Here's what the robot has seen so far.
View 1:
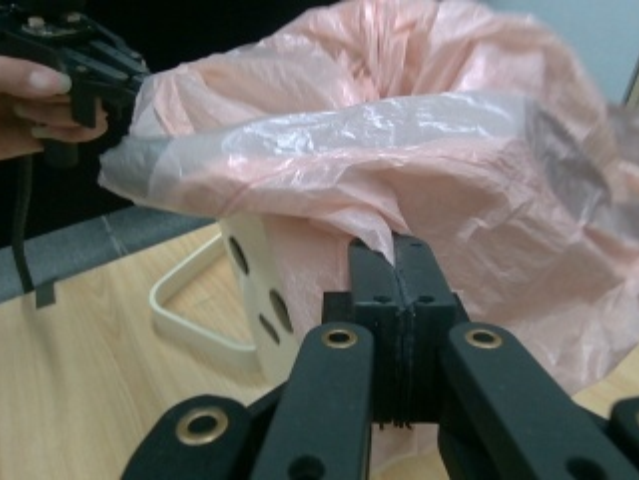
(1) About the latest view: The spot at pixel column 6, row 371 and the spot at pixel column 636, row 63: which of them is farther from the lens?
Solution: spot at pixel column 636, row 63
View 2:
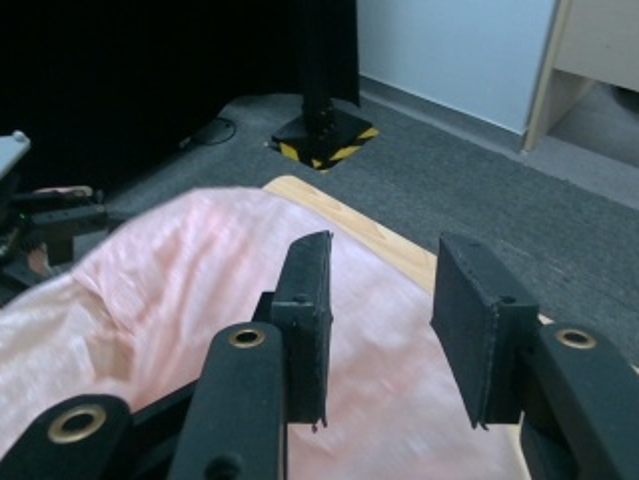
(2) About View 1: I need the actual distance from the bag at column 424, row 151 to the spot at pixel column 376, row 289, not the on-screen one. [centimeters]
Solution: 5
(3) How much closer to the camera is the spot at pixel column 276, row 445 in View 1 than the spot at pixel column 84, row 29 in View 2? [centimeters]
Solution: 126
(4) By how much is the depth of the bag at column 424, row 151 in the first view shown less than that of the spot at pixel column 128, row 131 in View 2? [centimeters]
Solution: 146
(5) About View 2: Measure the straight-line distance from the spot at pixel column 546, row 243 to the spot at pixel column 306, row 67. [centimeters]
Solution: 101
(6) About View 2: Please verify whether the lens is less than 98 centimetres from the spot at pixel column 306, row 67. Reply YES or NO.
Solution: NO.
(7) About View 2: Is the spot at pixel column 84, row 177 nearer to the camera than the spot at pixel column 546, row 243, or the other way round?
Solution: spot at pixel column 546, row 243
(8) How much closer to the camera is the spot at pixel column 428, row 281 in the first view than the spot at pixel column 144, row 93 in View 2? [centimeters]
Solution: 146
